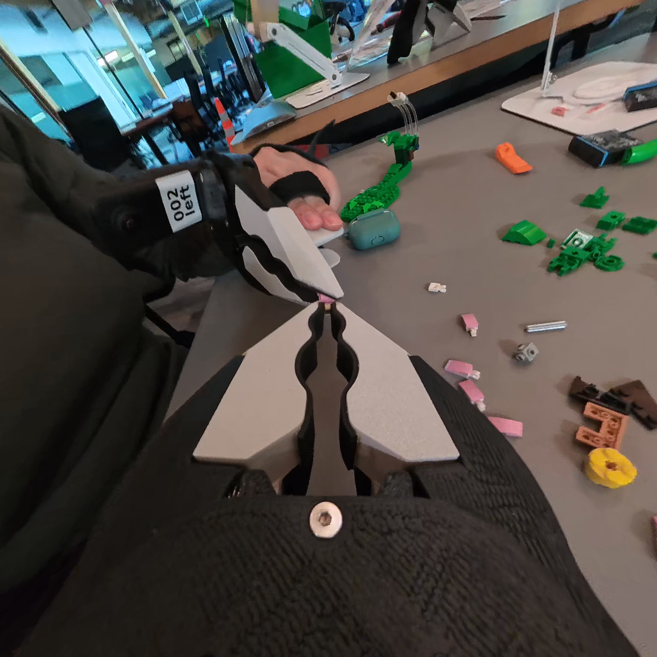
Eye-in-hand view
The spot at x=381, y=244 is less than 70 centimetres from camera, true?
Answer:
yes
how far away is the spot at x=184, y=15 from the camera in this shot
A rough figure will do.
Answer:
It's roughly 465 centimetres from the lens.
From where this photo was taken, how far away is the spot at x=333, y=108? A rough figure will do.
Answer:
I'd estimate 52 centimetres.
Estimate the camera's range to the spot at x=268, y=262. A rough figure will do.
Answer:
It's roughly 19 centimetres from the lens.
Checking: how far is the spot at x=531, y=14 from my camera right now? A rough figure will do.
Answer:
48 centimetres.
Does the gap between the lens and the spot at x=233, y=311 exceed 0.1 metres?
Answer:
yes
